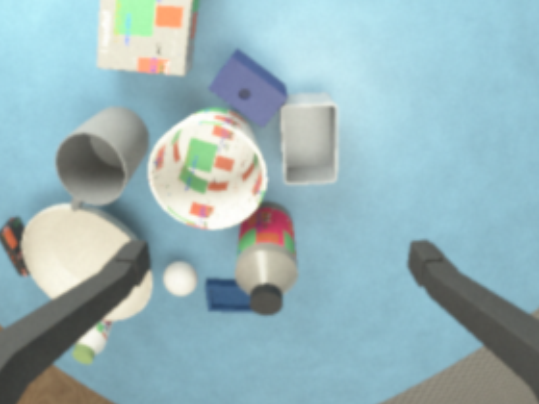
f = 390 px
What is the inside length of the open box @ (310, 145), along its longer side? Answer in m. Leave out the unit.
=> 0.078
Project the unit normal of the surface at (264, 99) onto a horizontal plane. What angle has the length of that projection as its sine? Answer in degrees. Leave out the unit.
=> 1
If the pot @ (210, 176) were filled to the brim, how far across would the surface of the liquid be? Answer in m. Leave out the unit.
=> 0.102
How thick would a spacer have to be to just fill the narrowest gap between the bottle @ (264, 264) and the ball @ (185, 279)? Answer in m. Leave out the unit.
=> 0.076
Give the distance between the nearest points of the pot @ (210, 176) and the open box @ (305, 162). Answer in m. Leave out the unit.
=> 0.021
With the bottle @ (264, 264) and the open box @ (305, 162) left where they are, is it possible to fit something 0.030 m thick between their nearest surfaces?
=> Yes.
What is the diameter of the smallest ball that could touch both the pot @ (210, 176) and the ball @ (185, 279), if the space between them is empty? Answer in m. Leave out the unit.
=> 0.110
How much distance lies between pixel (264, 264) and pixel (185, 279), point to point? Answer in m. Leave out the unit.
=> 0.143
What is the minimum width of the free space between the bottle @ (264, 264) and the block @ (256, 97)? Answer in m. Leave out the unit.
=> 0.106
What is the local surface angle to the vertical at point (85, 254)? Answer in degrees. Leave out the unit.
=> 90
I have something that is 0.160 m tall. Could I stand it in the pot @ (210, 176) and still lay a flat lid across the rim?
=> No.
